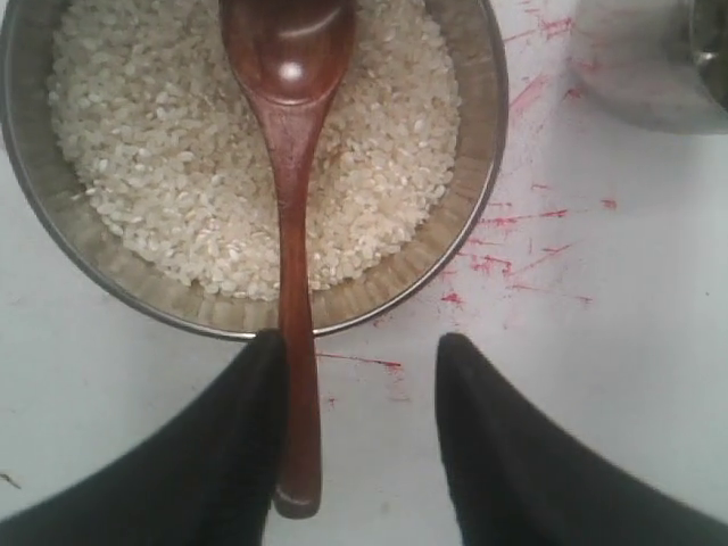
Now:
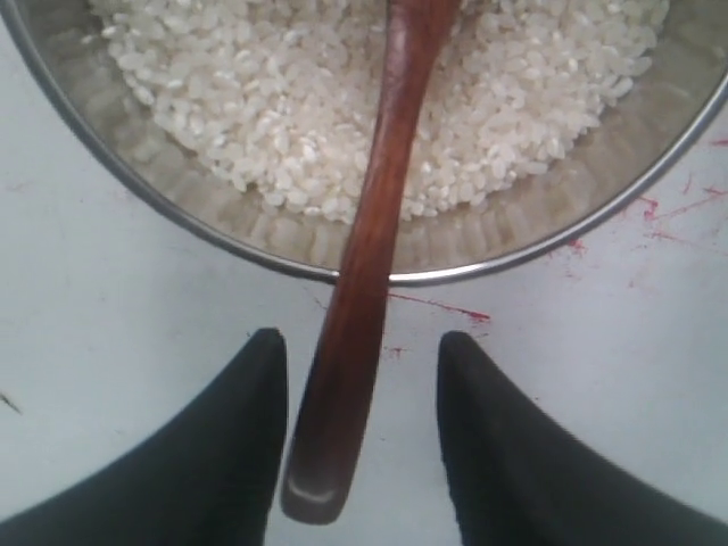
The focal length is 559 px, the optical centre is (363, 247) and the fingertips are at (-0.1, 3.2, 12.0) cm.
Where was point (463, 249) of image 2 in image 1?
[355, 309]
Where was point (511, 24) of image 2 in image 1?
[362, 158]
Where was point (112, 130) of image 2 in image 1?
[94, 254]
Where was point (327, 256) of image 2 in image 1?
[255, 325]
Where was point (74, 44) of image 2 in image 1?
[67, 200]
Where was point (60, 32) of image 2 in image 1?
[57, 193]
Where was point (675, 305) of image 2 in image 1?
[542, 340]
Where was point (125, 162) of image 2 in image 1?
[104, 274]
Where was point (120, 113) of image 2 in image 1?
[99, 242]
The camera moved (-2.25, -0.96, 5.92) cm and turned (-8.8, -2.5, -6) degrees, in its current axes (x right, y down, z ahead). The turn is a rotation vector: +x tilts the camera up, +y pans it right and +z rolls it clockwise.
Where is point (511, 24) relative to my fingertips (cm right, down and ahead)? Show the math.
Match in image 1: (362, 158)
Lens distortion: small
Corrected for the turn = (362, 158) rotated by (8.8, 2.5, 6) degrees = (401, 69)
Shift in x = 401 − 511 = -110 px
Pixels from centre = 401 − 363 = 38 px
Depth = (focal length × move right − pixels from centre × move ahead) / shift = (559 × (-2.25) − 38 × 5.92) / (-110) = (-1257.75 − 224.96) / (-110) = -1482.71 / (-110) = 13.5 cm
Right of the camera = (x − centre x) × depth / focal length = (511 − 363) × 13.5 / 559 = 3.6 cm
Down from the camera = (y − centre y) × depth / focal length = (24 − 247) × 13.5 / 559 = -5.4 cm
From the fingertips = (right, down, depth) − fingertips = (3.6, -5.4, 13.5) − (-0.1, 3.2, 12.0) = (3.7, -8.6, 1.5) cm
Would closing now pinch that exact spot? no
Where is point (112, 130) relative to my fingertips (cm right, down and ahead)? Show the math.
Match in image 1: (94, 254)
Lens distortion: small, but the point shifts too little to triangulate reliably
Depth by eye ≈ 11.5 cm
Right of the camera = (x − centre x) × depth / focal length = (112 − 363) × 11.5 / 559 = -5.2 cm
Down from the camera = (y − centre y) × depth / focal length = (130 − 247) × 11.5 / 559 = -2.4 cm
From the fingertips = (right, down, depth) − fingertips = (-5.2, -2.4, 11.5) − (-0.1, 3.2, 12.0) = (-5.1, -5.6, -0.5) cm
Would closing now pinch that exact spot? no
